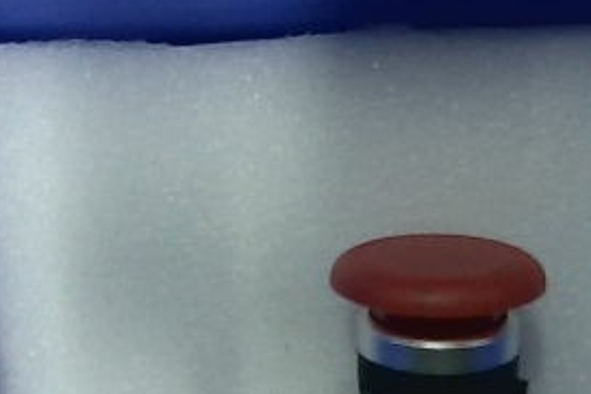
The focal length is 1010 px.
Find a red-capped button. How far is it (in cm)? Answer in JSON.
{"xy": [407, 279], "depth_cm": 17.0}
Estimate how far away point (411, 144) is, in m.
0.199
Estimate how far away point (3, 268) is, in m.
0.200
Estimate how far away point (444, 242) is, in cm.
18.8
